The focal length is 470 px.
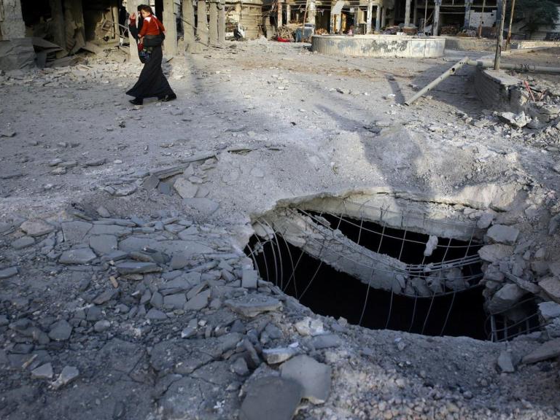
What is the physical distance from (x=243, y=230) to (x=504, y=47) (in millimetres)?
15678

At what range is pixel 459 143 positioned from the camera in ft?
19.9

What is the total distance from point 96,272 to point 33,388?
1.01m

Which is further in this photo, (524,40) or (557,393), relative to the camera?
(524,40)

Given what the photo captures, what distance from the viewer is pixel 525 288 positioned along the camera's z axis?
4.35m

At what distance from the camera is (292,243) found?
5607 millimetres

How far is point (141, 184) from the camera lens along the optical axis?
15.4ft

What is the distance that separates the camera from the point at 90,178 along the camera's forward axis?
4.83m

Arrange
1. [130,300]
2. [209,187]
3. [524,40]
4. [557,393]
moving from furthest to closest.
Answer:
[524,40], [209,187], [130,300], [557,393]

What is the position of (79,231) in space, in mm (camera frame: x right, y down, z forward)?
(-1577, 170, 3749)

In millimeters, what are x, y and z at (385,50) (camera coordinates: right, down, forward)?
(3439, -5197, 15317)

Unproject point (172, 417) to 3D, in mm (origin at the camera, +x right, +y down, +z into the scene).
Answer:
(-534, 1030, 2353)

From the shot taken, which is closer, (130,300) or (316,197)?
(130,300)

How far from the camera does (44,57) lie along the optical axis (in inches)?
453

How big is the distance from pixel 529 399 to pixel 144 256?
2.63 meters

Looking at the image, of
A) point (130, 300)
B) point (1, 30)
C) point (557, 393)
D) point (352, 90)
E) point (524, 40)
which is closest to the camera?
point (557, 393)

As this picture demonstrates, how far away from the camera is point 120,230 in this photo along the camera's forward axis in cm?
387

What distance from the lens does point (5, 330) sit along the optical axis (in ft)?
9.15

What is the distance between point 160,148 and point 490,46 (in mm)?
16746

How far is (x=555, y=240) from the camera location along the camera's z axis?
14.8 feet

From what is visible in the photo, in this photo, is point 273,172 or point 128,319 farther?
point 273,172

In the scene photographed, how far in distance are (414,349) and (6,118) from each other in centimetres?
667

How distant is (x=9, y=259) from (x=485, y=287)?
4293mm
